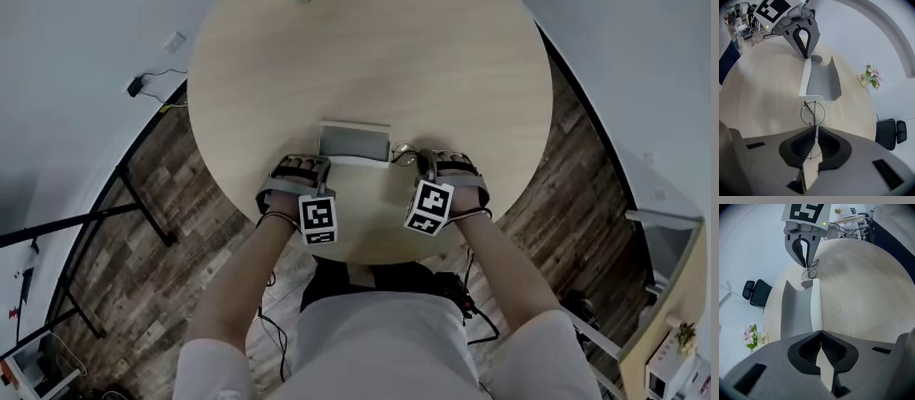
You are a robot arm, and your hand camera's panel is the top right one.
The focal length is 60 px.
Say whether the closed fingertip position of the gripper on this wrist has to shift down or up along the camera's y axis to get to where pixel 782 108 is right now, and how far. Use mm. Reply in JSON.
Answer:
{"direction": "up", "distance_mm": 30}

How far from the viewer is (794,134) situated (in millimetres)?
67

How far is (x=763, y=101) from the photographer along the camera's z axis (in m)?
0.10

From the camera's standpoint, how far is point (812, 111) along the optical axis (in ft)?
0.46

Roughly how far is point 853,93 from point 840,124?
19.2cm

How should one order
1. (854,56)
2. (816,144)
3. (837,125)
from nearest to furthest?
(816,144), (837,125), (854,56)

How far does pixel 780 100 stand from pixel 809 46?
159mm

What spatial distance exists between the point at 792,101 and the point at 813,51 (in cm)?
24.8

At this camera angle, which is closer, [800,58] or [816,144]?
[816,144]

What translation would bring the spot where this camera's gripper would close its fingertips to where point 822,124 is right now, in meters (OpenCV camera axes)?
(0.024, 0.017, 0.036)

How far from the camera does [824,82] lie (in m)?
0.19

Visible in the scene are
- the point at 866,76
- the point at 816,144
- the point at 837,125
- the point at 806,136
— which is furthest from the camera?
the point at 866,76

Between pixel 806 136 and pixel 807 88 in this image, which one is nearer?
pixel 806 136

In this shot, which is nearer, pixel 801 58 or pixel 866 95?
pixel 801 58

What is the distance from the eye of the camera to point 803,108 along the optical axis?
13.2 centimetres

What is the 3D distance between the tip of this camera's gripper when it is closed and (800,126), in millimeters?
31

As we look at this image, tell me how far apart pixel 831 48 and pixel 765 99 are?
0.52m

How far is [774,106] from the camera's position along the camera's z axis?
104 millimetres

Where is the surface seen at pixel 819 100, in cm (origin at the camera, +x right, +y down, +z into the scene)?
(0.7, 0.8, 15.1)

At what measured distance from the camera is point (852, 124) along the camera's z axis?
20.0 cm

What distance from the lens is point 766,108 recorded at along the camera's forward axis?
9.4 centimetres

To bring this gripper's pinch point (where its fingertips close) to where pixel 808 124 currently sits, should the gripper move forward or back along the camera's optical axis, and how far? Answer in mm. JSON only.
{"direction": "forward", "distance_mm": 20}

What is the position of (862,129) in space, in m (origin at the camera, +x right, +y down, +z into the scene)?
(0.238, 0.164, 0.232)

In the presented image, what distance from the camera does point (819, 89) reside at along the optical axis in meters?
0.17

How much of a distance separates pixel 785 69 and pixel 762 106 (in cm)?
11.0

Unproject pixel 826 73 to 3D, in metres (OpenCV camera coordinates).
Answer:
(0.034, -0.092, 0.203)

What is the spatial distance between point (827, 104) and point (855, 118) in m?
0.17
